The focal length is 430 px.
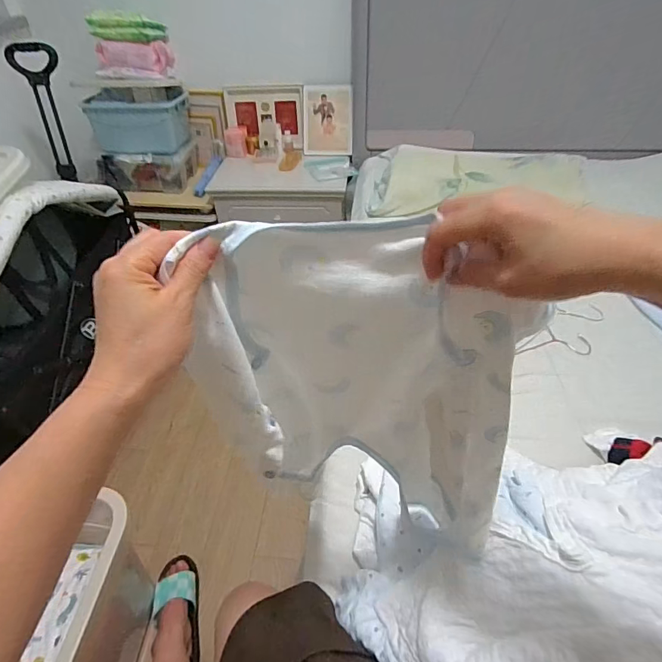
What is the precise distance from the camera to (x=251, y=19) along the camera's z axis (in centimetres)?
181.1

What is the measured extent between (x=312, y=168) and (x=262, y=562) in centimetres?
132.9

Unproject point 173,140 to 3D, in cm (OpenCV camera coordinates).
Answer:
(-57.8, -69.8, 157.7)

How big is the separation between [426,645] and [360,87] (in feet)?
5.315

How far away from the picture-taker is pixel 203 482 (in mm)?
1218

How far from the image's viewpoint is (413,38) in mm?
1419

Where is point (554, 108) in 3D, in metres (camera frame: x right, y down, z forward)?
(0.842, -0.840, 1.624)

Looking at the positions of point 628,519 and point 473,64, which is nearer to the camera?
point 628,519

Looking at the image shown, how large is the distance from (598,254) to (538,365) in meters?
0.736

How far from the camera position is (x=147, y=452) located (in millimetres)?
1304

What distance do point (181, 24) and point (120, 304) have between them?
203.2 cm

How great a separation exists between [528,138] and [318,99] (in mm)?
821

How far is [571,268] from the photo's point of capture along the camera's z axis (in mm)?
229

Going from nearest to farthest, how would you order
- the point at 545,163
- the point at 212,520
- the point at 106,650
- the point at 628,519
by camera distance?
the point at 628,519 < the point at 106,650 < the point at 212,520 < the point at 545,163

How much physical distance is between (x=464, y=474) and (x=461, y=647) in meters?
0.192

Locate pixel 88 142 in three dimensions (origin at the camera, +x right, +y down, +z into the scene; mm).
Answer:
(-894, -696, 1589)

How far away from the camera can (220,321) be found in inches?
12.43

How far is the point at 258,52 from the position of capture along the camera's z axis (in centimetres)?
188.1

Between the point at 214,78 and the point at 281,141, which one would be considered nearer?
the point at 281,141

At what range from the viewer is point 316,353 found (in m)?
0.374

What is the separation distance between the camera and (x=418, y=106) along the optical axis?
1.541 meters

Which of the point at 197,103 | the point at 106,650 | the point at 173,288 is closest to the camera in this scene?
the point at 173,288

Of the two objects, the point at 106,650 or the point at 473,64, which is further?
the point at 473,64
